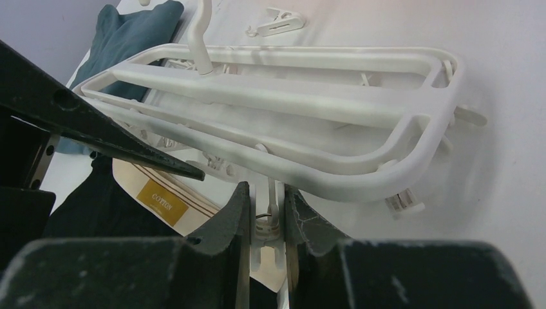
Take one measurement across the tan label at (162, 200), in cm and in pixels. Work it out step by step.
True size ≈ 2.3 cm
Endpoints: (154, 211), (170, 192)
Apparent size = √((170 − 154)² + (211 − 192)²) = 25 px
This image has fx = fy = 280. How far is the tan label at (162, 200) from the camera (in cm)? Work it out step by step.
Depth = focal length × true size / apparent size = 280 × 2.3 / 25 = 25.8 cm
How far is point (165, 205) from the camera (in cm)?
26.6
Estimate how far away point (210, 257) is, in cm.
4.3
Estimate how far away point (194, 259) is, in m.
0.040
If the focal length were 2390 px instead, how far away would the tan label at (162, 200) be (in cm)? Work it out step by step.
Depth = focal length × true size / apparent size = 2390 × 2.3 / 25 = 219.9 cm
